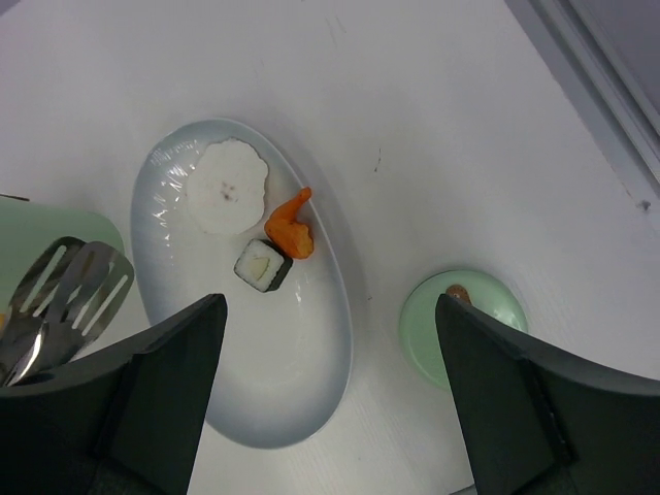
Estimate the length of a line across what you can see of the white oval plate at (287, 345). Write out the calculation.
True size: about 31.6 cm
Edges: (184, 127), (296, 441)
Apparent size = sqrt((296 - 184)^2 + (441 - 127)^2) = 333 px
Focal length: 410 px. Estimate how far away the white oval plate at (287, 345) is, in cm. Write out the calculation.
Distance from the camera = focal length * true size / apparent size = 410 * 31.6 / 333 = 38.9 cm
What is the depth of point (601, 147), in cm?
35.0
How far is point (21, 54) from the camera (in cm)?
48.7
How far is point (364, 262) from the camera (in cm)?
38.5
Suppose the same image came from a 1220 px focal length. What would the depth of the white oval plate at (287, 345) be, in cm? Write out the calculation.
Distance from the camera = focal length * true size / apparent size = 1220 * 31.6 / 333 = 115.8 cm
